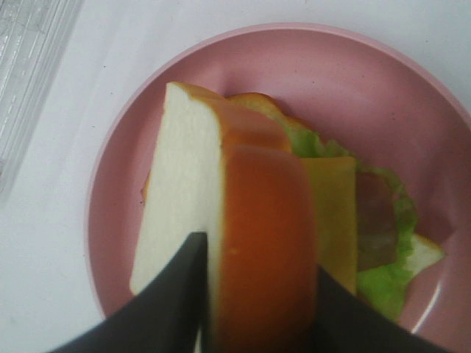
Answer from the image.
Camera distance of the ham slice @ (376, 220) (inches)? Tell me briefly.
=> The depth is 6.3 inches.
